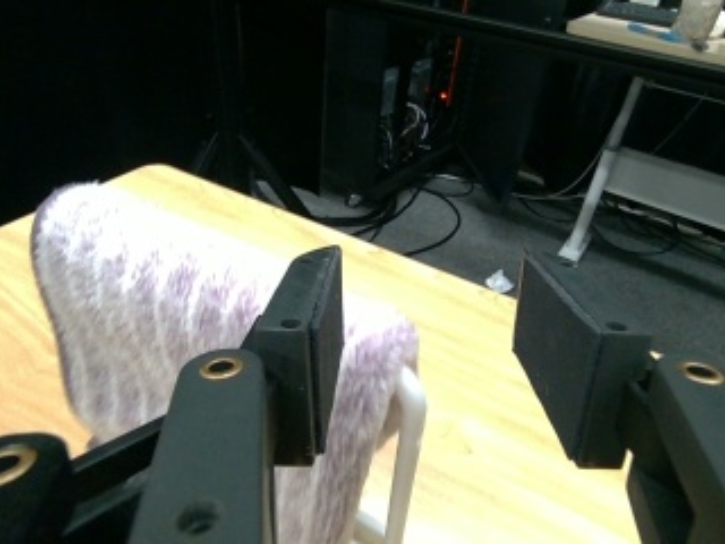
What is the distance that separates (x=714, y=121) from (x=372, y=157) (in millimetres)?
1121

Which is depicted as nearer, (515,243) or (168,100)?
(168,100)

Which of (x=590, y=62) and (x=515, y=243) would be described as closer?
(x=590, y=62)

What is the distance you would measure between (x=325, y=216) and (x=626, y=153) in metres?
0.968

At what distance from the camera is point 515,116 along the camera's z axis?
148.3cm

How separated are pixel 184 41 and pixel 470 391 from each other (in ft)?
4.499

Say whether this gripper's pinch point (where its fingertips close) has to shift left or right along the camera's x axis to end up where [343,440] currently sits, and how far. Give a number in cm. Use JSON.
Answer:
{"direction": "left", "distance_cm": 2.1}

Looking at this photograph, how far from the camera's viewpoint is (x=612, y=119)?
1.720m

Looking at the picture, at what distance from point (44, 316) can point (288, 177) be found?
4.088ft

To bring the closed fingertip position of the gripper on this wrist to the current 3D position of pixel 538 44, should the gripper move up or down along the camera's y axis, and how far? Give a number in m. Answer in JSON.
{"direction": "up", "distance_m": 0.434}

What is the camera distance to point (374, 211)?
1756 mm

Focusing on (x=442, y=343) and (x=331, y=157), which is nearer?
(x=442, y=343)

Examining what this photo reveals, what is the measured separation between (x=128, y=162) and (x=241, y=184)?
1.117ft

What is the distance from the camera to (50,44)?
1.138m

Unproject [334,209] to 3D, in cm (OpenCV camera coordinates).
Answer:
(-9.7, -21.8, 173.5)

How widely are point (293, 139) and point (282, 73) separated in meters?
0.196

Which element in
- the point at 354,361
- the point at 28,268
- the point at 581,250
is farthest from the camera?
the point at 581,250

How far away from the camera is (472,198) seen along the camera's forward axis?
191.8cm

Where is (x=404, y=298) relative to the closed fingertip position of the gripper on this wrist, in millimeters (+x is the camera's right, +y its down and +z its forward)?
(24, 18, 344)

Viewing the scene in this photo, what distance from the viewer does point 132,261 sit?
0.165m

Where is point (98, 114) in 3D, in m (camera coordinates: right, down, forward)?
(-0.670, -0.401, 1.286)

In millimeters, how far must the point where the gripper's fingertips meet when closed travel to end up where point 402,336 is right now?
28

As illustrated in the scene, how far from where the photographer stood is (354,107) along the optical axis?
59.80 inches

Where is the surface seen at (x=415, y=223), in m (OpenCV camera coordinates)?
(0.190, -0.173, 1.744)

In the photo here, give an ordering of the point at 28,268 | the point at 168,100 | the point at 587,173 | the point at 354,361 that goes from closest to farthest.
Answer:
the point at 354,361 → the point at 28,268 → the point at 168,100 → the point at 587,173

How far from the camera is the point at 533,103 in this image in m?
1.389

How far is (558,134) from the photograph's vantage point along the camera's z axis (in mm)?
1839
